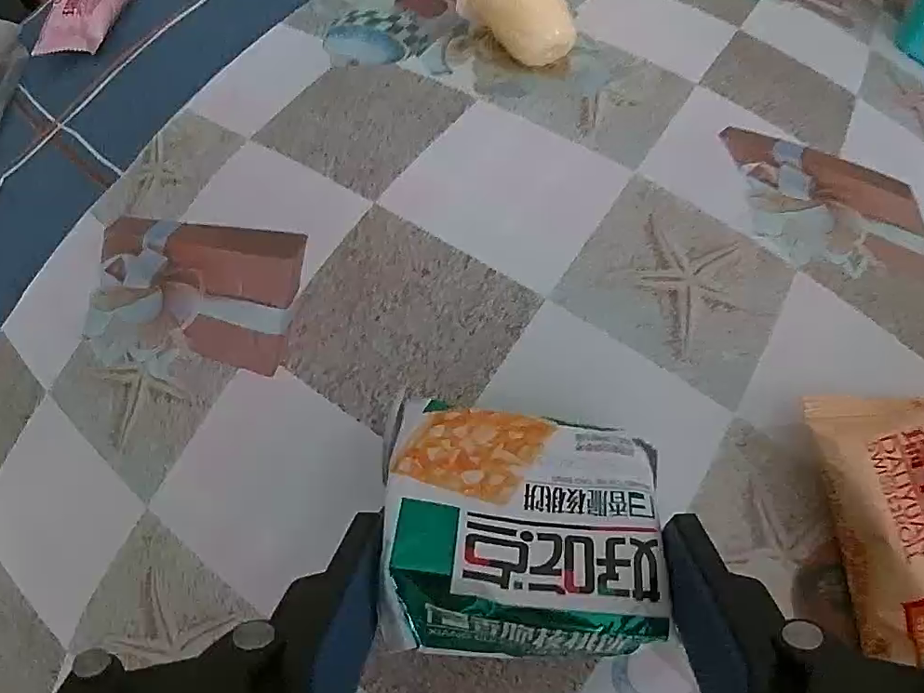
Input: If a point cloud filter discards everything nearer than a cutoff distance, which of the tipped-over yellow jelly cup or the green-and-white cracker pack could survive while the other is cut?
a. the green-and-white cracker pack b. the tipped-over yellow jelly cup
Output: b
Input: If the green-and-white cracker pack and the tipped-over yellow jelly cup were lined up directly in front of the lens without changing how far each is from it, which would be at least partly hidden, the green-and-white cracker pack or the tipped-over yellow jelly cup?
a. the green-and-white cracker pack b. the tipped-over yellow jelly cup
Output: b
